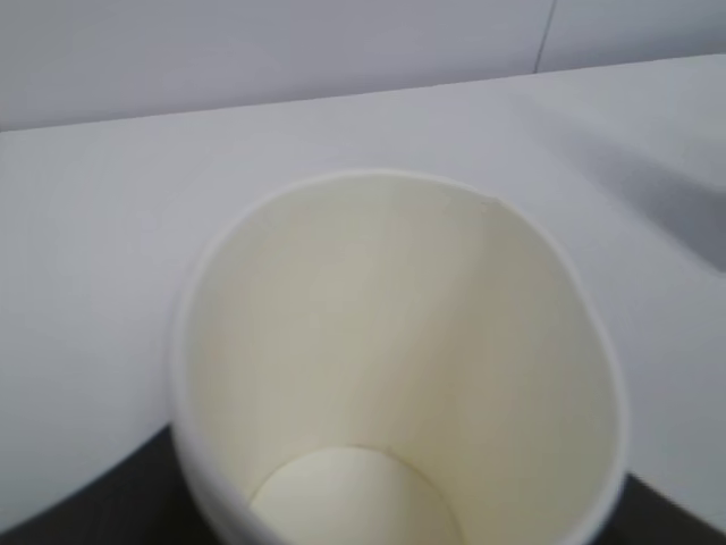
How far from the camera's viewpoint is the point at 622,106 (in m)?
0.412

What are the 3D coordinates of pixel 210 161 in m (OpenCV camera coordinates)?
(-0.077, -0.047, 0.283)

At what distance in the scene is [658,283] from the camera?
0.755 ft

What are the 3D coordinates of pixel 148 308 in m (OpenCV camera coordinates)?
(-0.073, 0.018, 0.190)

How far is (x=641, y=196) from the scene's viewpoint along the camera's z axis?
29.4 cm

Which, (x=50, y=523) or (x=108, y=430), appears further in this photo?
(x=108, y=430)

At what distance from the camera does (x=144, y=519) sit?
0.226 ft

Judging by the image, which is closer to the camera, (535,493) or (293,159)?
(535,493)

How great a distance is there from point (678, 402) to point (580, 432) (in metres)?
0.109

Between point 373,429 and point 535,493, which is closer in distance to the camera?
point 535,493

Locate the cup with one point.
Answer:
(397,342)

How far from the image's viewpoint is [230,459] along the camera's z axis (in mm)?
104

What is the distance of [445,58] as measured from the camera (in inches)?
16.68

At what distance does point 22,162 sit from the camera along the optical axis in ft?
0.868

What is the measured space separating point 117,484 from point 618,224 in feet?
0.818

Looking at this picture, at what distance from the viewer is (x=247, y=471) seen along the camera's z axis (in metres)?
0.120

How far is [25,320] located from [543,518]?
166 millimetres

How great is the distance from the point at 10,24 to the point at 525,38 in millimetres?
357
